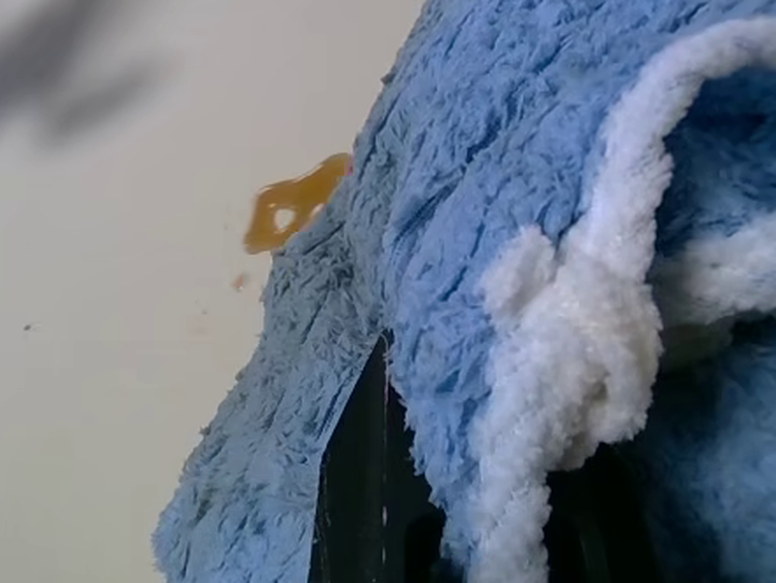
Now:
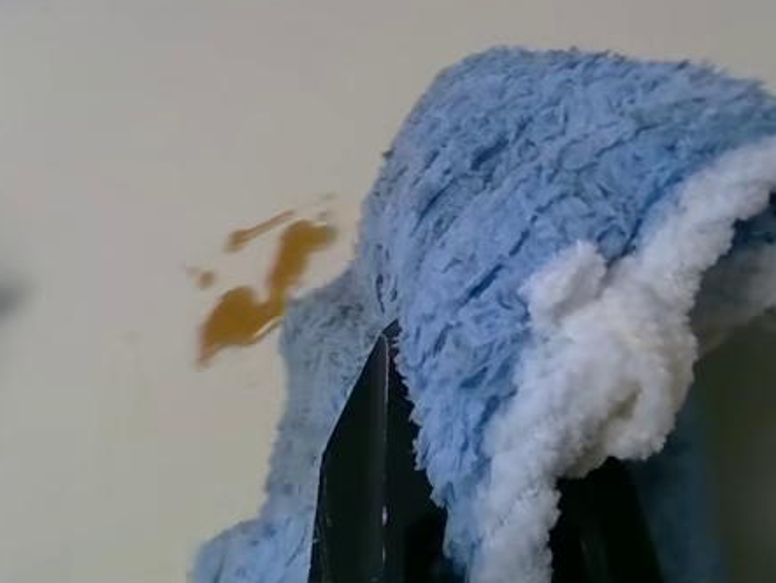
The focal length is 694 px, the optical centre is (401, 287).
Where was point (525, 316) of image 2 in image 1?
moved
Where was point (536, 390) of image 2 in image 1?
moved
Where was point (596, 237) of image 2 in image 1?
moved
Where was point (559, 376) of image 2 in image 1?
moved
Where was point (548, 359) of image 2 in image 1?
moved
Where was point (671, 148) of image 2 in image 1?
moved
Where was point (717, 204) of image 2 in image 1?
moved
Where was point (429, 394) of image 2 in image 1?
moved
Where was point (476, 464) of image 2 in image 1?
moved
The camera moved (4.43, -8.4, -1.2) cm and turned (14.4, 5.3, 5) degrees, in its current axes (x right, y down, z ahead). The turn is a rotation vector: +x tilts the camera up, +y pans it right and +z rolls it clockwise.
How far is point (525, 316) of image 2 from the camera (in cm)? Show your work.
Match in image 1: it moved, so can't triangulate
Estimated depth: about 8.0 cm
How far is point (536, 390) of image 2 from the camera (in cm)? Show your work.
Match in image 1: it moved, so can't triangulate
Estimated depth: about 7.5 cm
